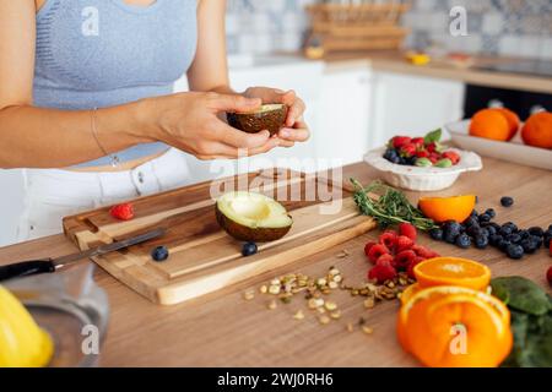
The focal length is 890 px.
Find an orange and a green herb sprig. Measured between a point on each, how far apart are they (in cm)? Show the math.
Orange: at (453, 322), depth ≈ 72.9 cm
Green herb sprig: at (389, 206), depth ≈ 97.5 cm
Offset across the image ≈ 9.5 cm
Depth offset = 97.5 - 72.9 = 24.6 cm
Straight-line distance = √(offset across the image² + depth offset²) = √(9.5² + 24.6²) = 26.4 cm
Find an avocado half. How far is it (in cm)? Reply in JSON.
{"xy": [252, 217], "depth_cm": 93.1}
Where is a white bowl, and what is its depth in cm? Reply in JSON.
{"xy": [422, 173], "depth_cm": 105.6}
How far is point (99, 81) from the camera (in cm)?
107.7
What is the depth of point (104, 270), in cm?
87.6
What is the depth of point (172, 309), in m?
0.816
